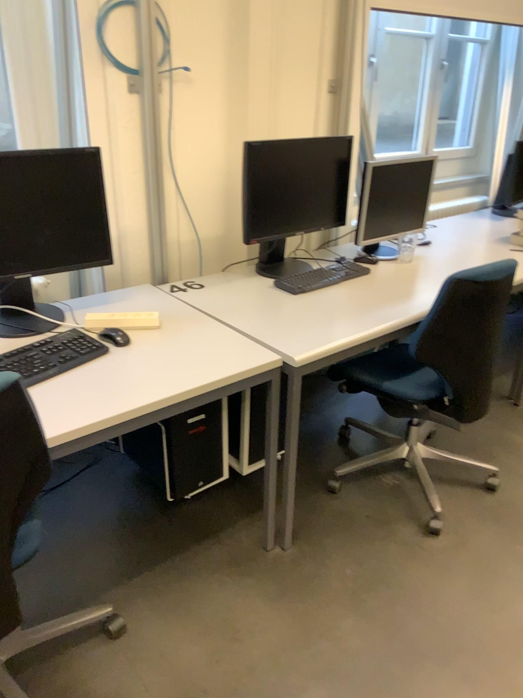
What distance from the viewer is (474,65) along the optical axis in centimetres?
402

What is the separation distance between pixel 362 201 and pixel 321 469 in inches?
45.3

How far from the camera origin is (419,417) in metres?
2.22

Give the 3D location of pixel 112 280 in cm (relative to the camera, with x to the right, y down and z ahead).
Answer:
(-60, -25, 234)

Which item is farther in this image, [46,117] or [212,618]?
[46,117]

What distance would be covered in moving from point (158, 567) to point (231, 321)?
84cm

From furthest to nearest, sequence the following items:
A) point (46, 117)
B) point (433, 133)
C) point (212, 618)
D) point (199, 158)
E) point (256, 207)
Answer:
1. point (433, 133)
2. point (46, 117)
3. point (199, 158)
4. point (256, 207)
5. point (212, 618)

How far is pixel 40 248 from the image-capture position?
1740 millimetres

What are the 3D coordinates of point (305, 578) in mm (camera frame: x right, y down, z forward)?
(144, 759, 1852)

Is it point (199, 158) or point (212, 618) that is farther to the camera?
point (199, 158)

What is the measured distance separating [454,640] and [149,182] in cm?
181

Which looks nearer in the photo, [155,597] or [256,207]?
[155,597]

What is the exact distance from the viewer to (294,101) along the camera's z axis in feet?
8.10

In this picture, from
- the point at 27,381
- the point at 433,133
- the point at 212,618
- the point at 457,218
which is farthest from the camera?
the point at 433,133

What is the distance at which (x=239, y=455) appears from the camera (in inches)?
81.6

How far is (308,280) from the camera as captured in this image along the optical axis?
2264 millimetres

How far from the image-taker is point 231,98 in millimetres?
2281

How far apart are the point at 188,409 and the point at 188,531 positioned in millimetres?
670

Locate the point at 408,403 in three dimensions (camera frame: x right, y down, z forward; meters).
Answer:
(0.55, 0.23, 2.14)

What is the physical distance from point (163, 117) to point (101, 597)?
5.40ft

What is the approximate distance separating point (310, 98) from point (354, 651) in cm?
215

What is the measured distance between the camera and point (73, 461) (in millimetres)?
2352

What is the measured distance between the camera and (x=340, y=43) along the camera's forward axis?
251cm
